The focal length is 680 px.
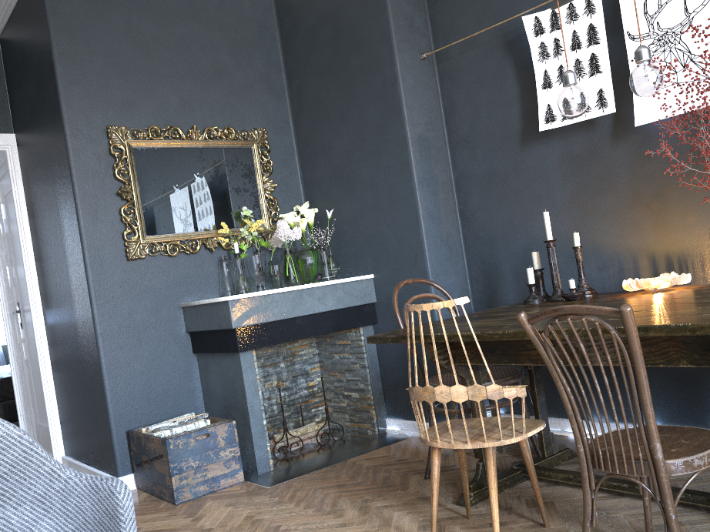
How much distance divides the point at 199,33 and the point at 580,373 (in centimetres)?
303

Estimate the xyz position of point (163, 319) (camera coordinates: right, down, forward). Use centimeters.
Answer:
(-112, 31, 397)

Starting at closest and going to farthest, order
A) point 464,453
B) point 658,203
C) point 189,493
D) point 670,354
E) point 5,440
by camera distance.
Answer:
point 5,440
point 670,354
point 464,453
point 658,203
point 189,493

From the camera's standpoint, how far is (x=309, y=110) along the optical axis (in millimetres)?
4497

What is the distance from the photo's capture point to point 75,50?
383 cm

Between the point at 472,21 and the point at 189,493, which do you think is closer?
the point at 189,493

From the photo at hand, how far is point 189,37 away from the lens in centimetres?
427

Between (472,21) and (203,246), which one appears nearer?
(472,21)

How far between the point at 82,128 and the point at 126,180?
0.36m

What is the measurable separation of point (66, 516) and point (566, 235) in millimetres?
2604

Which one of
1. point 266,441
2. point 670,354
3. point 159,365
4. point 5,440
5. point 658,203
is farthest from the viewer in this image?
point 159,365

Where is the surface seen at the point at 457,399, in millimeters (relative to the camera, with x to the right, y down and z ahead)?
(333, 434, 2206)

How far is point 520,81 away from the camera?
3.53 m

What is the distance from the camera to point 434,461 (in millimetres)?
2326

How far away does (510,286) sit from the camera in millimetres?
3726

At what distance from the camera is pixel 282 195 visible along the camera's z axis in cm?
456

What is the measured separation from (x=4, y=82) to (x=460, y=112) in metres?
3.10

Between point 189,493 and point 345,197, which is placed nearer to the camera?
point 189,493

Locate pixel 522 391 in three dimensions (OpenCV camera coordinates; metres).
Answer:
(0.55, 0.41, 2.22)

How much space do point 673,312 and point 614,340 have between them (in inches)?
19.3

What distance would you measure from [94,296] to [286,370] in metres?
1.28

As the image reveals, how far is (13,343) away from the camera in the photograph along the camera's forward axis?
5.33 m

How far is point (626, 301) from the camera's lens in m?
2.55
